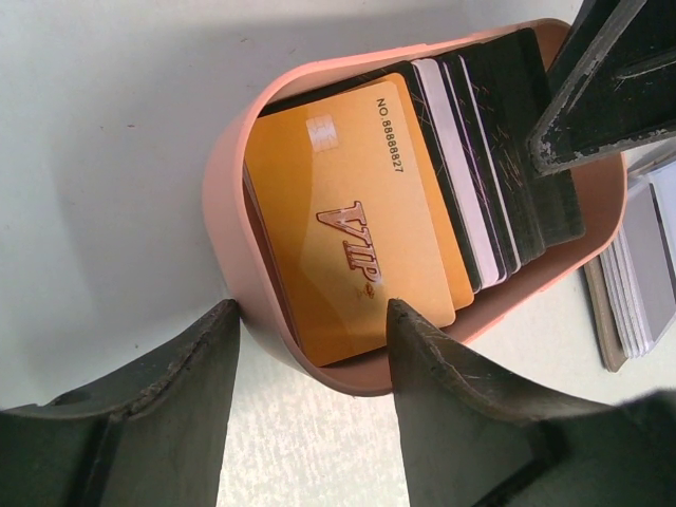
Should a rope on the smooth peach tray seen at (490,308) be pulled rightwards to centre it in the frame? no
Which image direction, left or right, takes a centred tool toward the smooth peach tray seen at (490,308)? right
